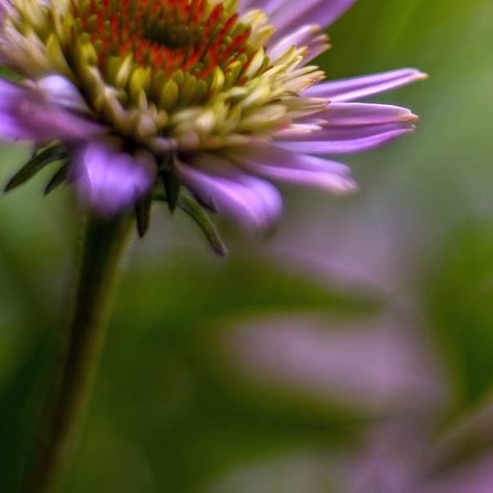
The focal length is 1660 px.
[request] Compute the depth of the spot at (241, 164) in camera coordinates. Roughly is fine. Reply in plain English.
[reply] The camera is 11 centimetres from the spot at (241, 164).
[request] Give the depth of the purple coneflower flower at (149, 49) relative to the camera. Roughly is fine. Reply in plain English.
[reply] It's 12 centimetres away.
[request] Please estimate how far the pink petal at (297, 168) lies from the flower center disc at (161, 41). Roughly is fine. Reply in plain English.
[reply] Around 2 centimetres, point to point.
[request] How far is the spot at (177, 32) from where the picture was taken? Roughly is fine. Reply in plain English.
[reply] Its depth is about 12 centimetres.
[request] I want to know how far the spot at (52, 4) is from the camera. Roughly is fine. Reply in plain English.
[reply] The depth is 12 centimetres.
